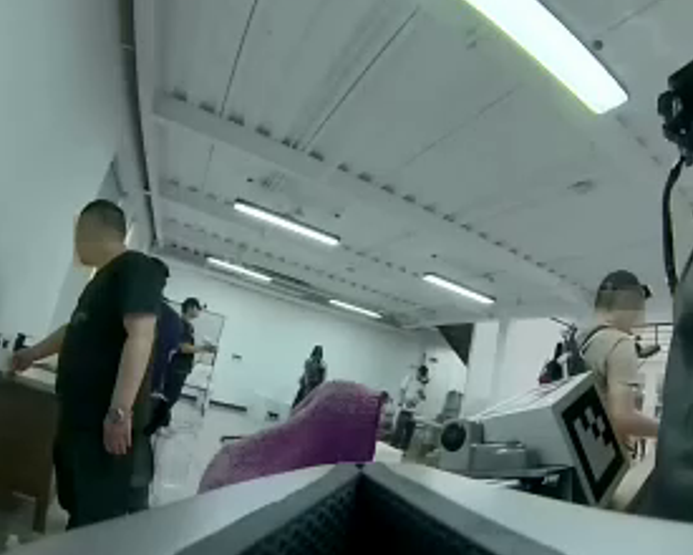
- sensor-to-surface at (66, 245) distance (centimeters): 207
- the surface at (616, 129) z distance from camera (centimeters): 165
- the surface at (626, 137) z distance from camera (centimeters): 171
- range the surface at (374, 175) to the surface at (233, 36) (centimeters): 145
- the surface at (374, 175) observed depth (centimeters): 293
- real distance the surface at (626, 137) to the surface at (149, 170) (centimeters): 354
